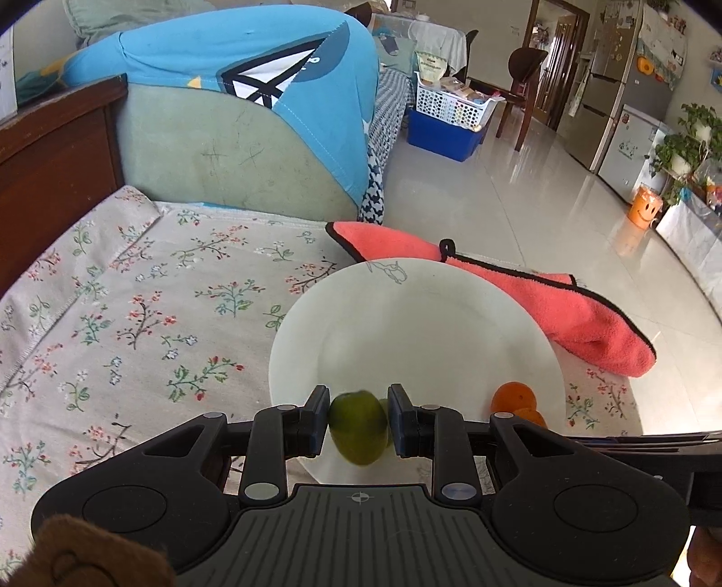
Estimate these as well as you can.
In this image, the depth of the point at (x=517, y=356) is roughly nine inches.
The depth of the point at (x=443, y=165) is fifty-seven inches.
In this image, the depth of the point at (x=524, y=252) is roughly forty inches.
